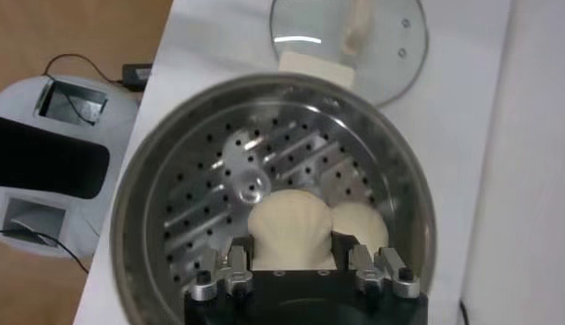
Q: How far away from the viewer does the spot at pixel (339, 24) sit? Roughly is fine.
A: approximately 21 inches
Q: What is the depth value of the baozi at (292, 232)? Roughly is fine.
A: approximately 9 inches
